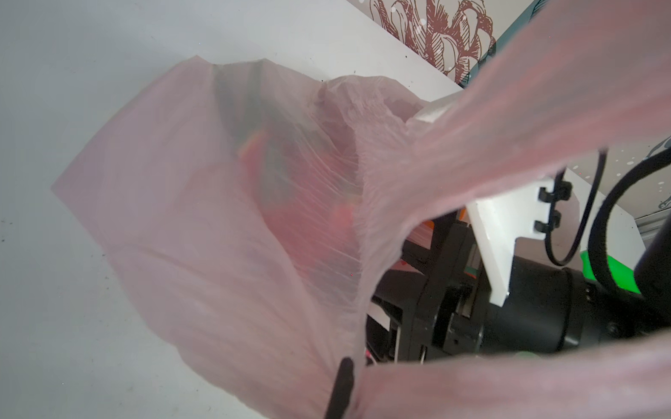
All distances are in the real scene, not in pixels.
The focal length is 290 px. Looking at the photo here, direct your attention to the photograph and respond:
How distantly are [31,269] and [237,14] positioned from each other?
306 mm

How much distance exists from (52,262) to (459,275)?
241 mm

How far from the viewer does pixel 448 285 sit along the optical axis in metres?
0.13

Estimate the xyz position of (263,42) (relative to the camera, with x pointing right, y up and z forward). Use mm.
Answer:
(-85, 187, 349)

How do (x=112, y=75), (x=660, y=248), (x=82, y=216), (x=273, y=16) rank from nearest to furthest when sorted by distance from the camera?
(x=660, y=248) < (x=82, y=216) < (x=112, y=75) < (x=273, y=16)

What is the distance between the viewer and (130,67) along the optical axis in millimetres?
264

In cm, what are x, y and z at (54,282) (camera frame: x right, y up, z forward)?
(-17.0, -4.2, 18.8)

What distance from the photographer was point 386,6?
480mm

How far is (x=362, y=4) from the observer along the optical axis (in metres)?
0.49

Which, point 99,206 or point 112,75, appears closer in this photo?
point 99,206

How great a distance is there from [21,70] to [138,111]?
7.4 cm

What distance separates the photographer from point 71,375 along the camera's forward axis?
0.573 ft

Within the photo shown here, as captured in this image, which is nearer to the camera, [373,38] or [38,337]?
[38,337]

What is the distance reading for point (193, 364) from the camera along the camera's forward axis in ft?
0.65

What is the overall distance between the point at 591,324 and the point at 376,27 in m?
0.50

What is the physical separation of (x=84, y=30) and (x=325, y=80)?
0.23m

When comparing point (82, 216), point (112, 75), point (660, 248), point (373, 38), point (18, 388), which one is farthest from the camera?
point (373, 38)

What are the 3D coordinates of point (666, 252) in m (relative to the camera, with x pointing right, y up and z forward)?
(0.124, -0.015, 0.099)

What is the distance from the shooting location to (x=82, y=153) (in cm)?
22.0

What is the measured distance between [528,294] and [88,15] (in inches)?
15.36

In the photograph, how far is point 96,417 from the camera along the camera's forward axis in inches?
6.78

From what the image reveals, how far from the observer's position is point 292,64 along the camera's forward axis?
1.167 feet
